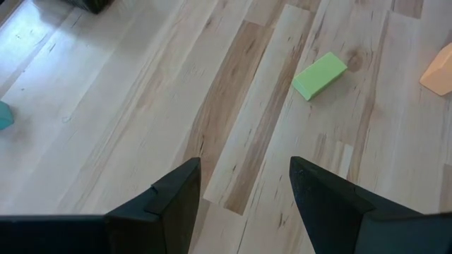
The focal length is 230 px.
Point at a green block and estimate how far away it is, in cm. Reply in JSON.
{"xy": [311, 81], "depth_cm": 26.1}
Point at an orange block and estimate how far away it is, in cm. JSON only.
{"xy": [436, 77], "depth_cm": 25.9}
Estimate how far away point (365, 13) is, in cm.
31.1
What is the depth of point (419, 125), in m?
0.259
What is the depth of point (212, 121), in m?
0.260
